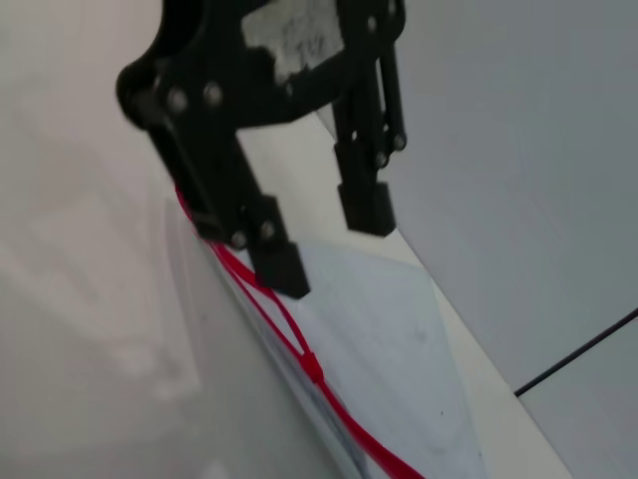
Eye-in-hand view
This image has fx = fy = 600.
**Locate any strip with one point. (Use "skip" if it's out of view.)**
(x=354, y=430)

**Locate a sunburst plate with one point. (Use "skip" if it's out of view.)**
skip

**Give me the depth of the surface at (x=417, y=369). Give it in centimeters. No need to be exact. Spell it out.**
Forty-one centimetres

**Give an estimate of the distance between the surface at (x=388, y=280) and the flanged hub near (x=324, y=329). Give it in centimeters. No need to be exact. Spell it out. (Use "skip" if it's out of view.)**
skip

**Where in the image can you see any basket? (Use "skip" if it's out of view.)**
skip

